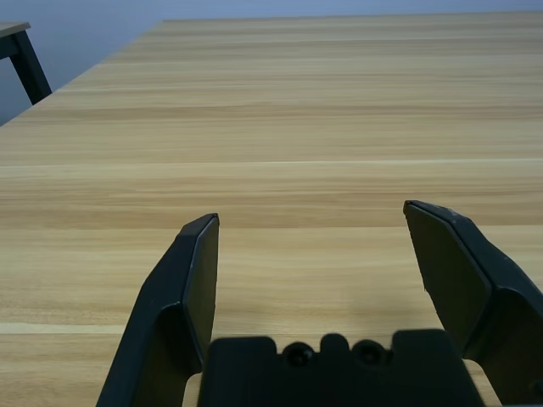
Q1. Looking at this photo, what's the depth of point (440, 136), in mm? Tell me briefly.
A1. It's about 312 millimeters away.

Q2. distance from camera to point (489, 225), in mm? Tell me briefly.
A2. I'd say 215 millimeters.

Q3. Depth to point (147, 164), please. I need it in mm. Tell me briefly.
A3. 294 millimeters, roughly.

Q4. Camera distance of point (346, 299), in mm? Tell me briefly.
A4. Point (346, 299) sits about 175 millimeters away.

